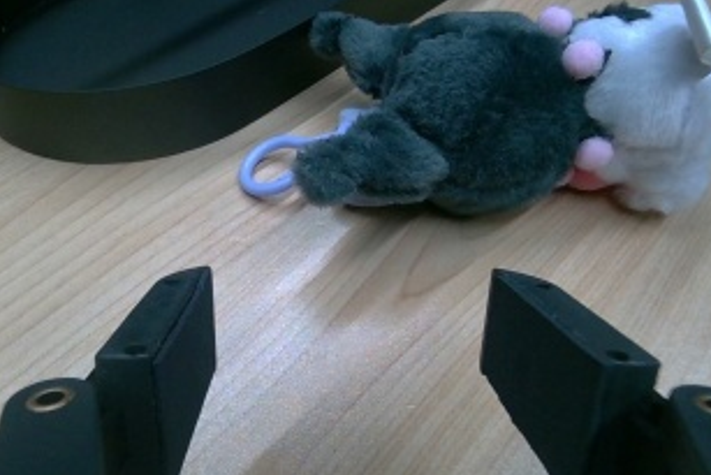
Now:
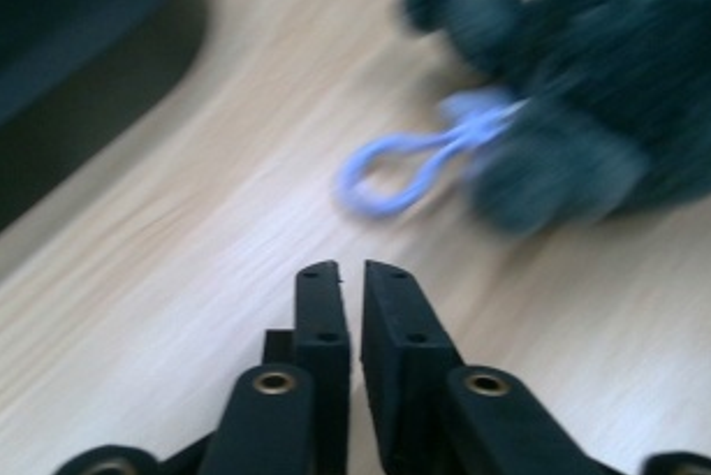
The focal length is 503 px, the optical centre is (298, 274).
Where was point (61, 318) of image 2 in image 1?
hidden
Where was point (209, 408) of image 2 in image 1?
hidden
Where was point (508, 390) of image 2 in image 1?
on the gripper
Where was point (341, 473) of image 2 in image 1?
on the gripper
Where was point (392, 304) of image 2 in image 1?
on the gripper
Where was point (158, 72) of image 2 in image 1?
out of view
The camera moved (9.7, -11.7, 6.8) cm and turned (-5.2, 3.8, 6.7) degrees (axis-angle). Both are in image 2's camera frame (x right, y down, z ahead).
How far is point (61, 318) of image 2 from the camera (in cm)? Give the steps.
Match in image 1: hidden, so can't triangulate
Estimated depth ~ 13.7 cm
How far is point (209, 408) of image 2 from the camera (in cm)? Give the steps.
Match in image 1: hidden, so can't triangulate
Estimated depth ~ 12.3 cm
